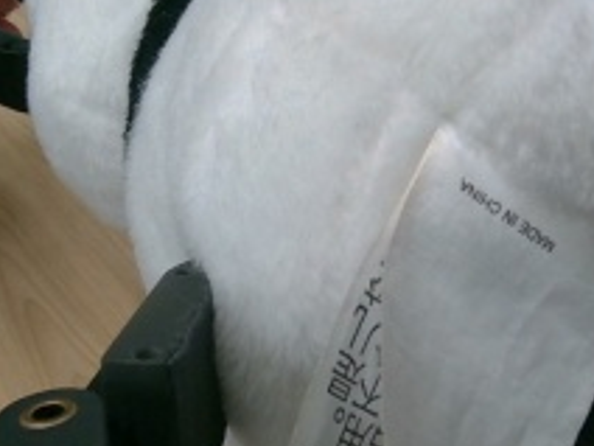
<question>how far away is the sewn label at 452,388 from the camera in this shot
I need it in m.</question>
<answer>0.073 metres</answer>
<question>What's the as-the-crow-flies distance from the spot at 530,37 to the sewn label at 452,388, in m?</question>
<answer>0.049 metres</answer>
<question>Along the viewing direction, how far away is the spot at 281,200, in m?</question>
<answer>0.100 metres</answer>
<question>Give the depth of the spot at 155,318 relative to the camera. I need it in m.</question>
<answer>0.079 metres</answer>
